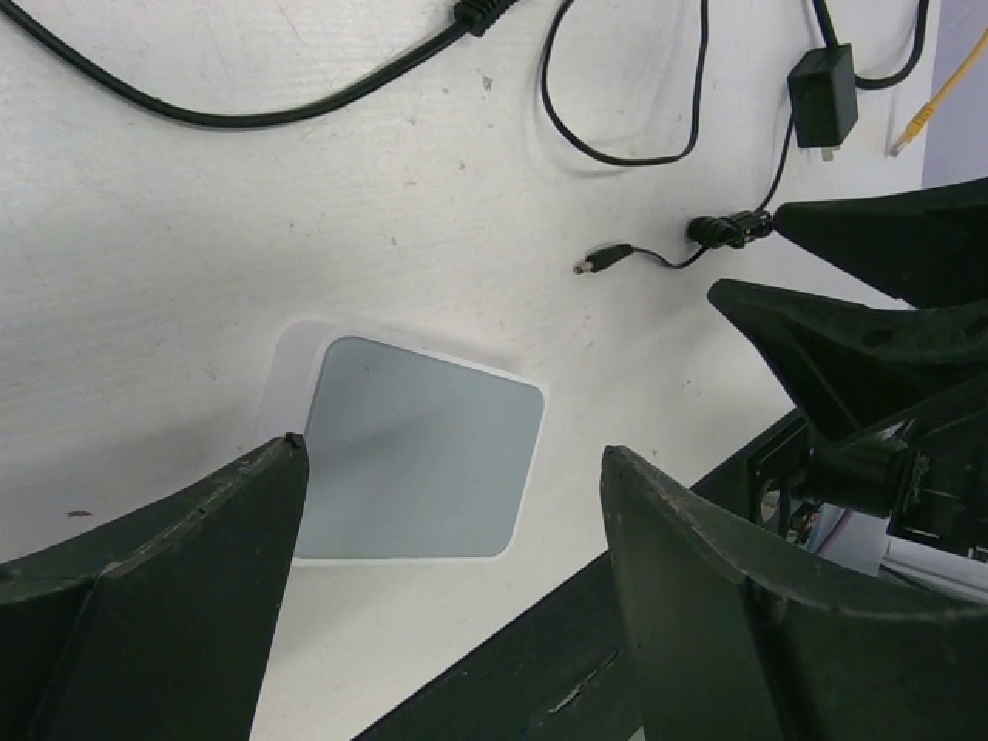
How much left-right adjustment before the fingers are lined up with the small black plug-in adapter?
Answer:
20.3 centimeters right
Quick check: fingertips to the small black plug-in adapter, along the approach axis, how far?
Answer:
29.8 centimeters
